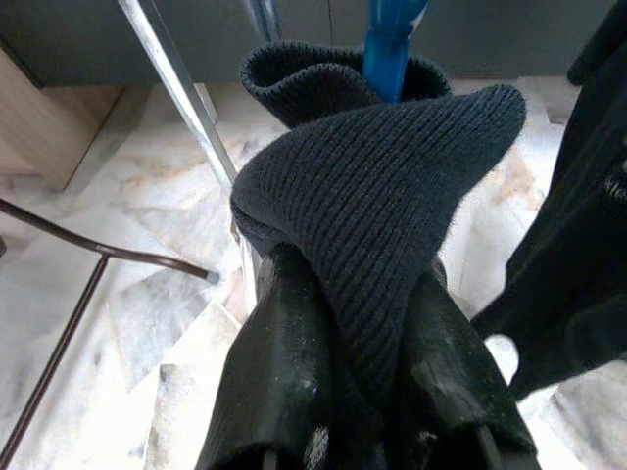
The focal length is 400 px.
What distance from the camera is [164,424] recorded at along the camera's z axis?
2.333ft

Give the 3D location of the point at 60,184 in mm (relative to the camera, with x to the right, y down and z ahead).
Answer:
(-686, -129, 1039)

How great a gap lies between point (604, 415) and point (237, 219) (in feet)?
2.58

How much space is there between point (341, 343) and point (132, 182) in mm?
1100

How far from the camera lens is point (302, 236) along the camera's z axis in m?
0.07

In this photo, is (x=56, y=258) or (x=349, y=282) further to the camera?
(x=56, y=258)

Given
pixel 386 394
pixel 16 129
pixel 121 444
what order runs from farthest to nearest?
pixel 16 129, pixel 121 444, pixel 386 394

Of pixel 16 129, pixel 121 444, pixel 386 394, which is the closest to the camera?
pixel 386 394

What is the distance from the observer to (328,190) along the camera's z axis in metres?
0.06

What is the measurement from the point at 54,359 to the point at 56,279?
11.34 inches

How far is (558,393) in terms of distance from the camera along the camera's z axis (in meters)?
0.66

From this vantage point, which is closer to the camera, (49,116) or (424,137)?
(424,137)

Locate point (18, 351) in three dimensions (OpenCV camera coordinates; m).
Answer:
(-0.630, 0.248, 0.820)

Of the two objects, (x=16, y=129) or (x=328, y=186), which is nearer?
(x=328, y=186)

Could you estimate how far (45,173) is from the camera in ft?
3.25

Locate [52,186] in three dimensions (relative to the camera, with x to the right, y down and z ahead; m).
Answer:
(-0.721, -0.126, 1.059)

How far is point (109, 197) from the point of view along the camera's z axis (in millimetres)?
1014

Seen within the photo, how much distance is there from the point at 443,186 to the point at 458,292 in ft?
2.54

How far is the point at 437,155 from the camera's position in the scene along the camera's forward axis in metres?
0.06

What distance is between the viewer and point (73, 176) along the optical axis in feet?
3.50

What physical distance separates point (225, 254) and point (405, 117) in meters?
0.85

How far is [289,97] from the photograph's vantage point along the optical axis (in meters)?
0.08
